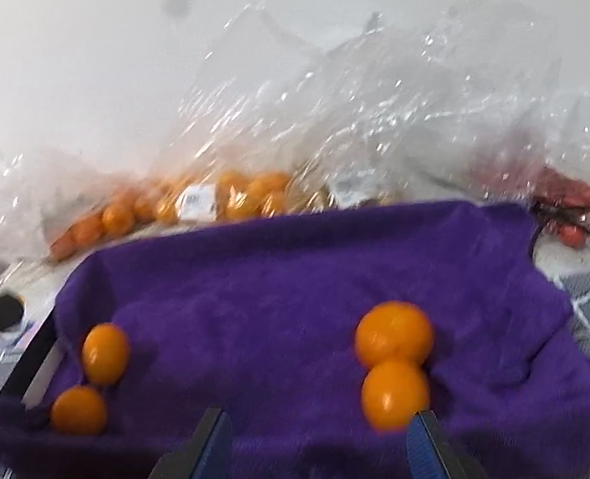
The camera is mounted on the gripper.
Prompt: Camera distance of the spot at x=224, y=108?
a: 12.7 cm
b: 40.2 cm
c: 22.6 cm
Response: b

Prompt: I'd like the distance from the camera to the spot at x=541, y=167.
a: 20.5 cm
b: 14.0 cm
c: 30.0 cm
Response: c

Prompt: Can you tell how far the spot at x=397, y=455 is from the camera?
a: 13.4 cm
b: 4.6 cm
c: 7.8 cm
Response: a

Prompt: Checking: how far is the spot at x=24, y=131 from my camera right now?
a: 10.5 cm
b: 23.0 cm
c: 50.3 cm
d: 4.8 cm
Response: c

Prompt: Depth check: which is nearer the camera, the spot at x=496, y=61 or the spot at x=577, y=241?
a: the spot at x=577, y=241
b: the spot at x=496, y=61
Response: b

Prompt: What distance separates the spot at x=273, y=336 from the camera?
a: 5.1 cm
b: 24.4 cm
c: 11.2 cm
d: 2.3 cm
Response: b

Prompt: How much is the distance from the spot at x=496, y=61 to the spot at x=577, y=241?
a: 16.6 cm
b: 1.8 cm
c: 8.0 cm
d: 3.8 cm
Response: a

